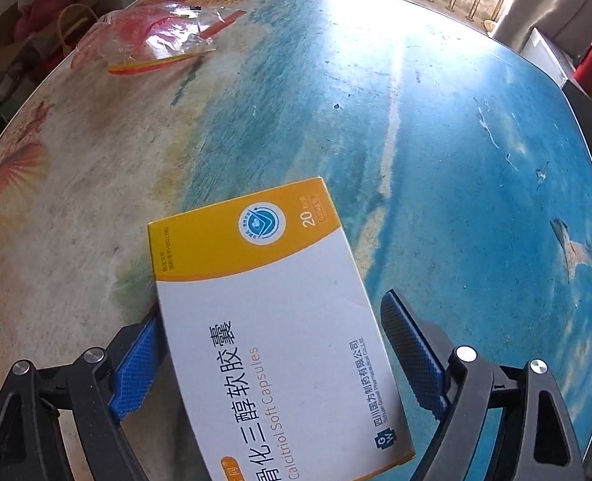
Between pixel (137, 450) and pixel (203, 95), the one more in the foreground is pixel (137, 450).
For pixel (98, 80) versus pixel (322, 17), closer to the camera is pixel (98, 80).
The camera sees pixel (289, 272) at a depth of 9.8 cm.
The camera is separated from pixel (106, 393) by 6.0 cm.
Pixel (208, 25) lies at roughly 18.0 cm from the camera.
